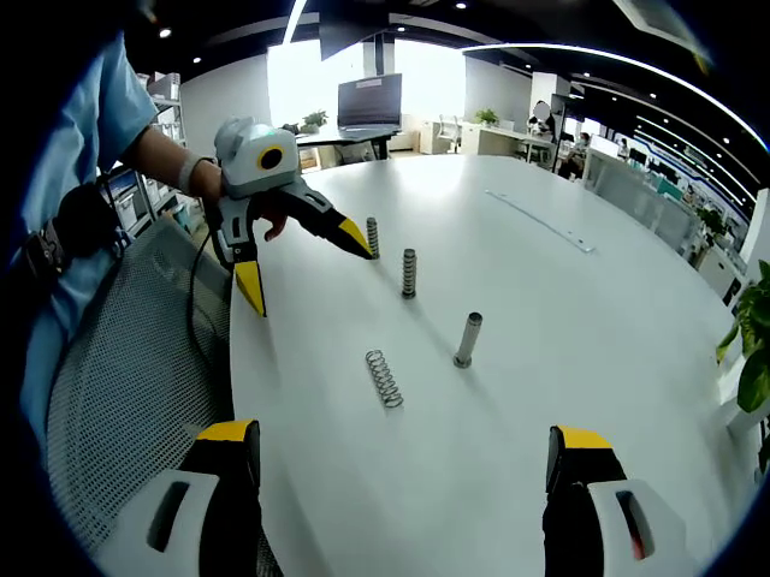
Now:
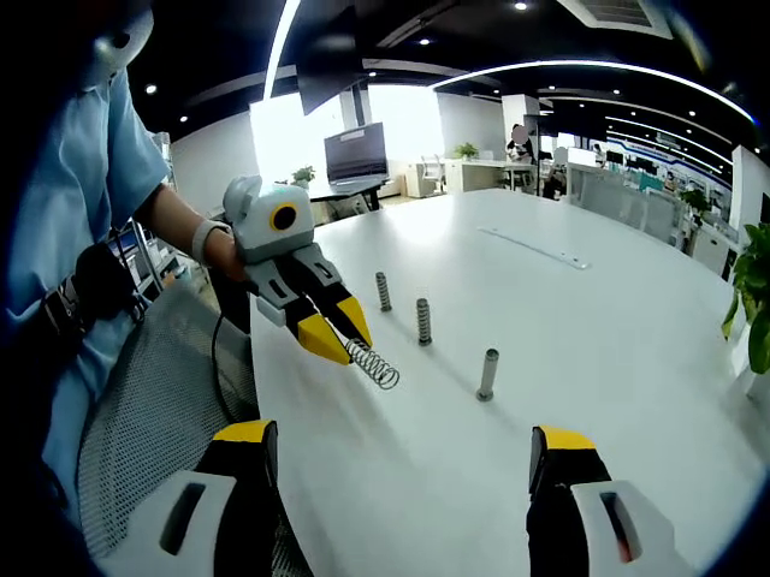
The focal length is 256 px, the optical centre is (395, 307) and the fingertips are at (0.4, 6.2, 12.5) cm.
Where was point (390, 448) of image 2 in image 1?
[358, 404]
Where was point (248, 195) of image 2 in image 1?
[239, 136]
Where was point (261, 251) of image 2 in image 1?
[246, 188]
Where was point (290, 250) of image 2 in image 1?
[273, 187]
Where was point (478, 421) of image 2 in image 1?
[453, 387]
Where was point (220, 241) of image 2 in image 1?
[206, 176]
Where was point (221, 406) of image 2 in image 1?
[193, 345]
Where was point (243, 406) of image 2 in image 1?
[217, 342]
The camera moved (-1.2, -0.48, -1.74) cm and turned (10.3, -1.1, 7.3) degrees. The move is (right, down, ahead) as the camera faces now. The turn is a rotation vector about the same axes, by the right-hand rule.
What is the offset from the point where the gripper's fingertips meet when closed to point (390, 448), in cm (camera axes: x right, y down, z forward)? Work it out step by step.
Same point in image 1: (358, 404)
Lens distortion: too large to triangulate
Depth: about 19.8 cm
Right of the camera: about -0.5 cm
Down from the camera: about 12.3 cm
From the fingertips = (right, down, depth) - fingertips = (-0.5, 12.3, 19.8) - (0.4, 6.2, 12.5) = (-0.9, 6.1, 7.3) cm
Between the fingers? no
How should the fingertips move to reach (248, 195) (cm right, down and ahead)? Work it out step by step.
Same point in image 1: (239, 136)
Lens distortion: too large to triangulate
Depth: about 18.2 cm
Right of the camera: about -13.0 cm
Down from the camera: about -9.8 cm
From the fingertips = (right, down, depth) - fingertips = (-13.0, -9.8, 18.2) - (0.4, 6.2, 12.5) = (-13.4, -16.0, 5.7) cm
Between the fingers? no
